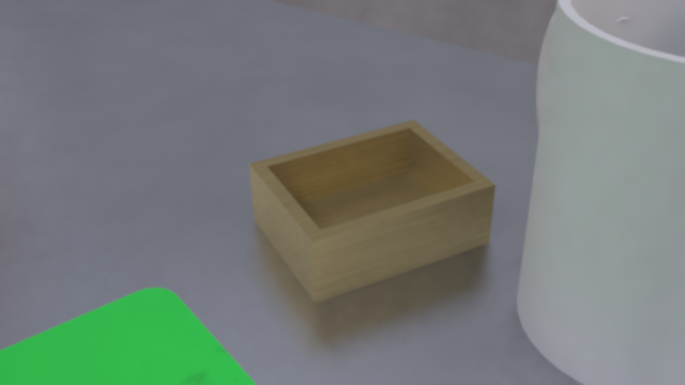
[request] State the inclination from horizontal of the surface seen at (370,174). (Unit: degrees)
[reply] approx. 90°
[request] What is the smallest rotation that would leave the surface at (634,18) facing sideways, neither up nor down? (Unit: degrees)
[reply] approx. 0°
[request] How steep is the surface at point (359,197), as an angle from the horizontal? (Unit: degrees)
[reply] approx. 0°
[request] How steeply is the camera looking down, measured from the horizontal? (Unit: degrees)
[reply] approx. 33°
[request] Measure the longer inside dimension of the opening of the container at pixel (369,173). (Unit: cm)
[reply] approx. 6.0 cm
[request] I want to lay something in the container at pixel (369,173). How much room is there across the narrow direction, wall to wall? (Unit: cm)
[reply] approx. 4.4 cm
